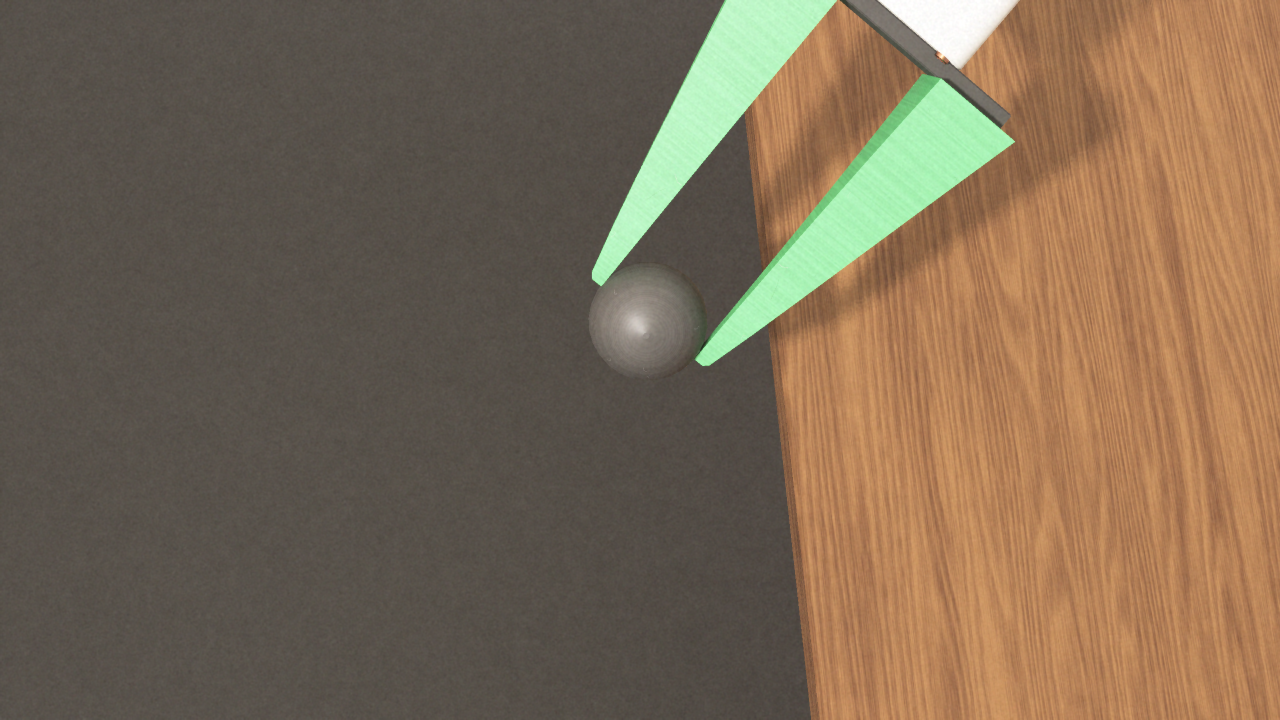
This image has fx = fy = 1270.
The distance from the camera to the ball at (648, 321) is 406 millimeters.
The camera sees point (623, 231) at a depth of 415 millimeters.
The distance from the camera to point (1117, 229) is 582 millimeters.
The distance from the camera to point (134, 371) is 1193 millimeters.
